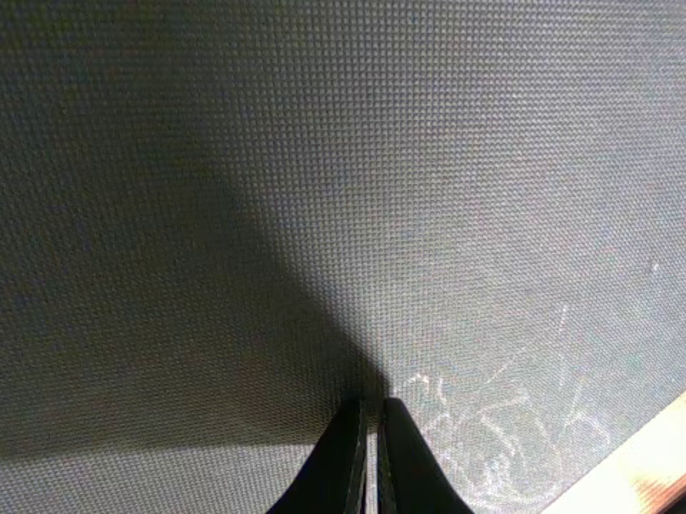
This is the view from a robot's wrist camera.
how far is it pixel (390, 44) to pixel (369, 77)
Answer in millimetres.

5 mm

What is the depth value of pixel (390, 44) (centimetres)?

6.5 cm

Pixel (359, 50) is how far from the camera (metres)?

0.065 m

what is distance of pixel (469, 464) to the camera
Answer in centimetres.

10.7 cm

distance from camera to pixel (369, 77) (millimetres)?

67 mm

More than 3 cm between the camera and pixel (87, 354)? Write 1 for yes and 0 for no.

1

